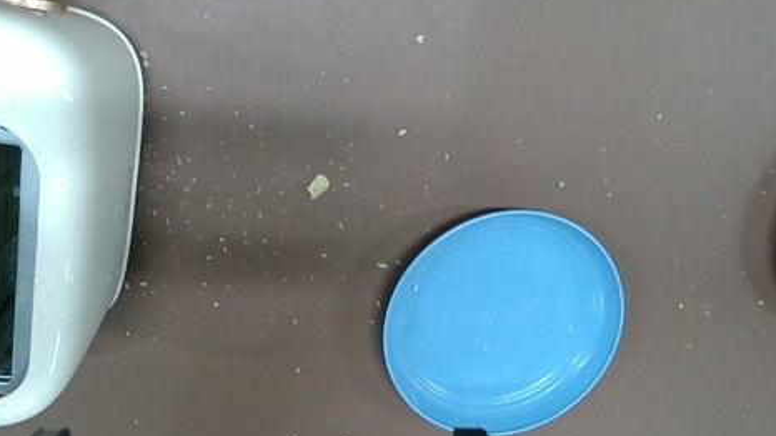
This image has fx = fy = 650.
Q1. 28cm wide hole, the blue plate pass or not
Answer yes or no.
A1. yes

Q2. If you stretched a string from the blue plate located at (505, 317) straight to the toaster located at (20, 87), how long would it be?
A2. 40.5cm

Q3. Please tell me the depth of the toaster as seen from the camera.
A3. 29.8cm

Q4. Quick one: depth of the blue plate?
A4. 53.0cm

